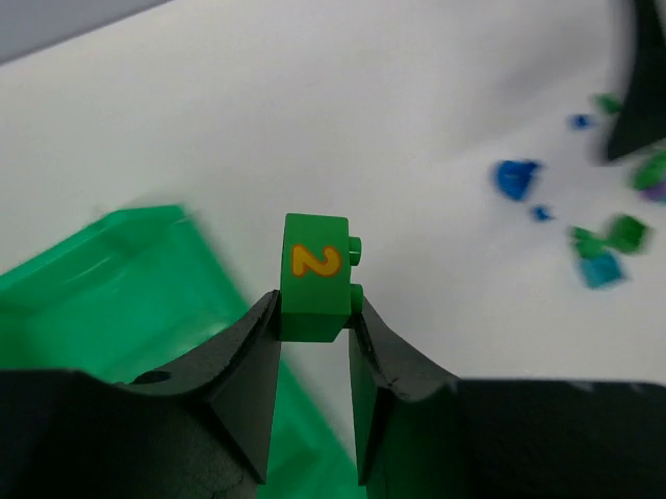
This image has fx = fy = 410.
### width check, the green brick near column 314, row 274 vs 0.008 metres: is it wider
yep

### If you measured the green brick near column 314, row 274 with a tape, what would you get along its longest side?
0.04 metres

